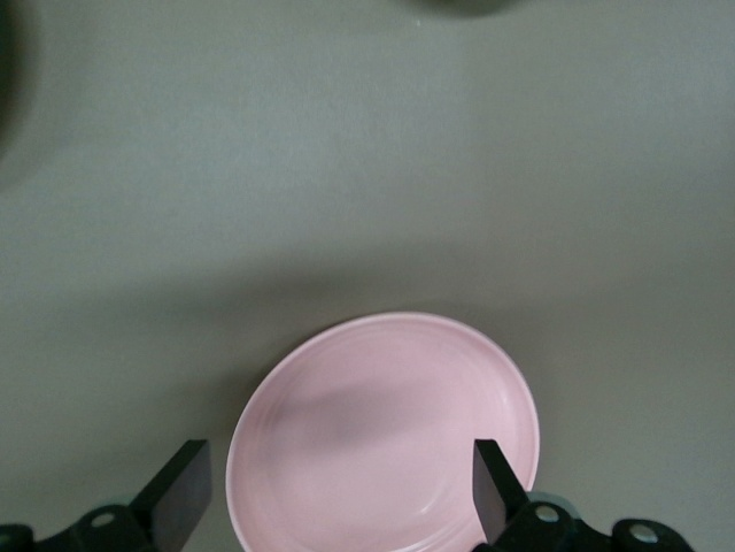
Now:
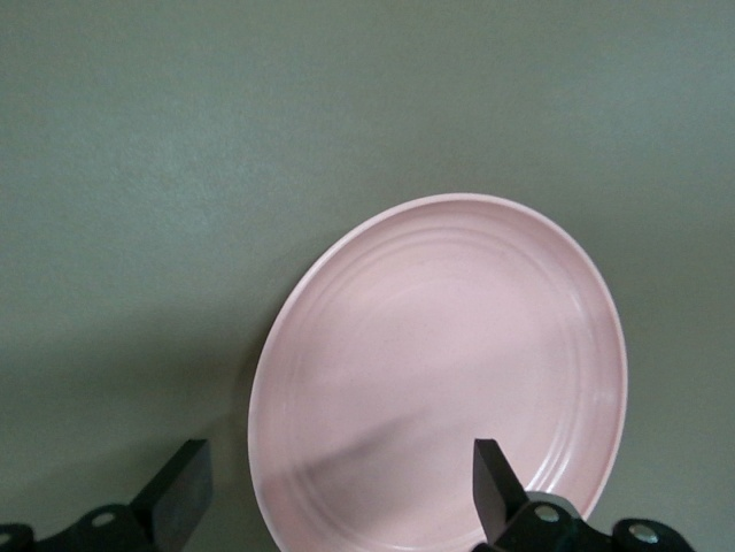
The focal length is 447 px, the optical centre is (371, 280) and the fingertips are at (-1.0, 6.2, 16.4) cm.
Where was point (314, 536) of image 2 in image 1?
[274, 538]
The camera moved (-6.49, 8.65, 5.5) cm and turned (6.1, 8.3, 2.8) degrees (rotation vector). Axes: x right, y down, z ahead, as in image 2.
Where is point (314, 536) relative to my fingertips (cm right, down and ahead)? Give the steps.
In image 1: (274, 538)
Lens distortion: small
Corrected for the turn = (274, 538) rotated by (-6.1, -8.3, -2.8) degrees = (209, 626)
Disparity in x = 209 - 314 = -105 px
Pixels from centre = 209 - 371 = -162 px
Depth = (focal length * move right - pixels from centre * move ahead) / disparity = (447 * (-6.49) - (-162) * 5.5) / (-105) = (-2901.03 - (-891)) / (-105) = -2010.03 / (-105) = 19.1 cm
Right of the camera = (x - centre x) * depth / focal length = (314 - 371) * 19.1 / 447 = -2.4 cm
Down from the camera = (y - centre y) * depth / focal length = (536 - 280) * 19.1 / 447 = 10.9 cm
Offset = (right, down, depth) - fingertips = (-2.4, 10.9, 19.1) - (-1.0, 6.2, 16.4) = (-1.4, 4.7, 2.7) cm
Between the fingers? no
